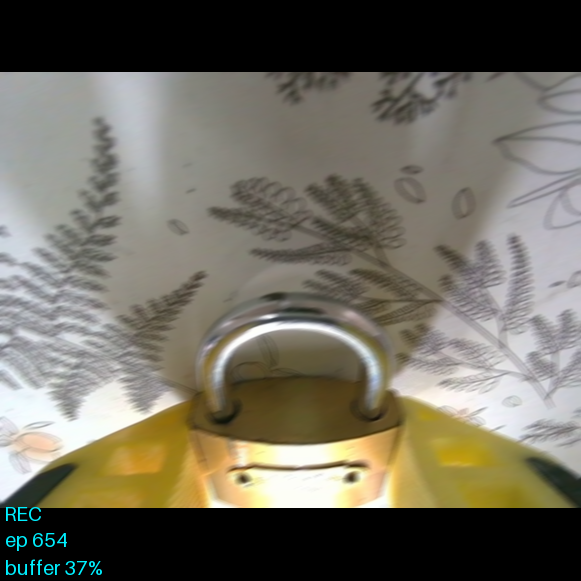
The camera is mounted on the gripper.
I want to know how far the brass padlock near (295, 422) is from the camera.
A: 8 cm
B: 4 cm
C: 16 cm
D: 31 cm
A
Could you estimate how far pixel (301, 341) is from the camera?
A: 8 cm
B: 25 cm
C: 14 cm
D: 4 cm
A
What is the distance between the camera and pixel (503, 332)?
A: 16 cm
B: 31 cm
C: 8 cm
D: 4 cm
C
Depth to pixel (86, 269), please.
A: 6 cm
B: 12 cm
A
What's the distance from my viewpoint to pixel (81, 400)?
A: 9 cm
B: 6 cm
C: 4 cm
A
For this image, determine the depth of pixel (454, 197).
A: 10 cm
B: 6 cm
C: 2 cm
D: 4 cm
B
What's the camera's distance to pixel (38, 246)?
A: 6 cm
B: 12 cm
A
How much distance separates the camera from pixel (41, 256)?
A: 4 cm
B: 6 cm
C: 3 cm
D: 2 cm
B
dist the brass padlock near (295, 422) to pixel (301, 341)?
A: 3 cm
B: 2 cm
B
